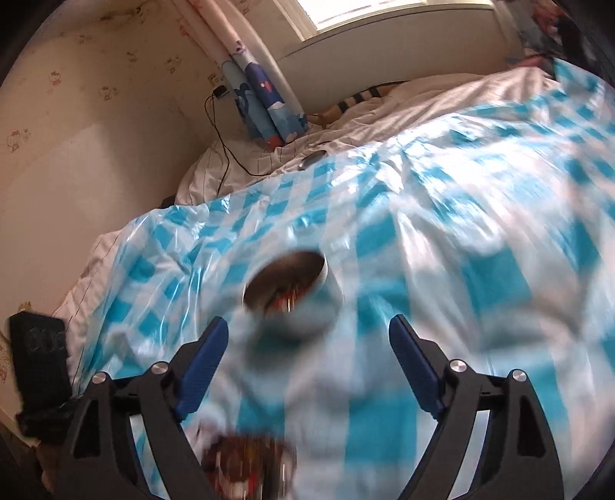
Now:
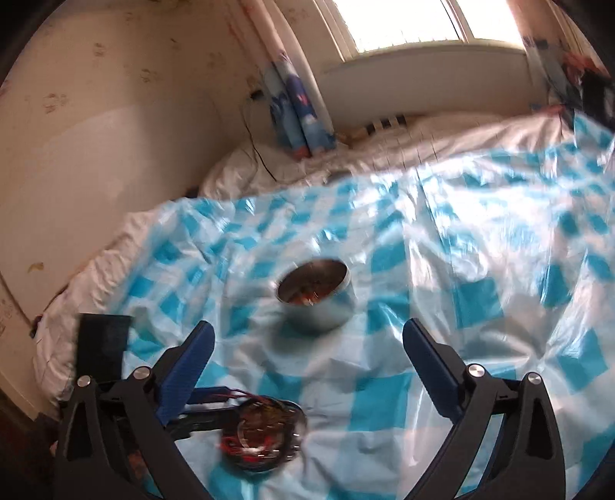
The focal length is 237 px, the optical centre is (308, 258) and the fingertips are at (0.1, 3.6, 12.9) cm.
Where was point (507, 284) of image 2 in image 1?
[527, 249]
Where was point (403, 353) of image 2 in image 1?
[393, 353]
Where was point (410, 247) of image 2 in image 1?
[400, 222]
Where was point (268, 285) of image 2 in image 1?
[241, 291]
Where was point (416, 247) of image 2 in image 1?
[407, 220]
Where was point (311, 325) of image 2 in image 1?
[290, 333]
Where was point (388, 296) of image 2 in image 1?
[381, 285]
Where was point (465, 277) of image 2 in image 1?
[474, 247]
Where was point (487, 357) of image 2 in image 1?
[515, 346]
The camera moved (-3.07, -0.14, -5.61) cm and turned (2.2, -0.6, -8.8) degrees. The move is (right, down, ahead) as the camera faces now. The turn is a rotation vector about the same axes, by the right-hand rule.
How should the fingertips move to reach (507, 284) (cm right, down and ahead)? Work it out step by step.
Match in image 1: (527, 249)
Lens distortion: too large to triangulate
Depth ≈ 19.8 cm
Right of the camera ≈ 22.7 cm
Down from the camera ≈ 3.0 cm
Offset = (right, down, depth) - fingertips = (22.7, 3.0, 19.8) - (0.1, 3.6, 12.9) = (22.6, -0.6, 6.9) cm
Between the fingers? no
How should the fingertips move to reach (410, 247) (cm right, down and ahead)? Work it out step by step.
Match in image 1: (400, 222)
Lens distortion: small
Corrected for the turn = (400, 222) rotated by (-2.2, 0.6, 8.8) degrees = (406, 246)
Shift in x = 406 - 410 = -4 px, too small to triangulate
Depth ≈ 32.4 cm
Right of the camera ≈ 14.8 cm
Down from the camera ≈ -1.5 cm
Offset = (right, down, depth) - fingertips = (14.8, -1.5, 32.4) - (0.1, 3.6, 12.9) = (14.7, -5.1, 19.5) cm
Between the fingers? no
